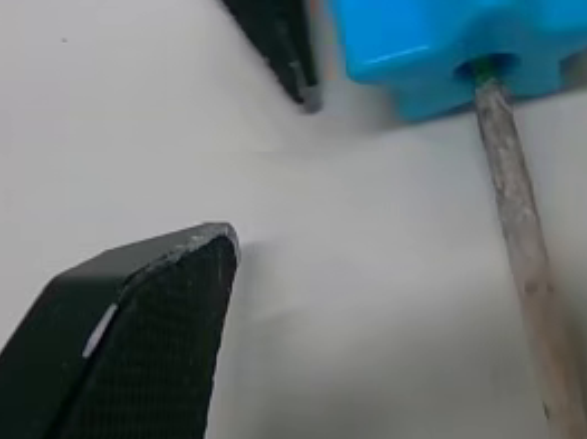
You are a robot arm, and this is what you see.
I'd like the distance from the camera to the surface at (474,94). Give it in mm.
108 mm
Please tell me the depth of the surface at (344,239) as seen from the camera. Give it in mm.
114 mm
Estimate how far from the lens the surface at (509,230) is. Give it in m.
0.105 m
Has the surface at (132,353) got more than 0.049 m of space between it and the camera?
yes
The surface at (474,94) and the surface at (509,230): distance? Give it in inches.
0.7 in
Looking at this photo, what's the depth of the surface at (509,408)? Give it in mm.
104 mm
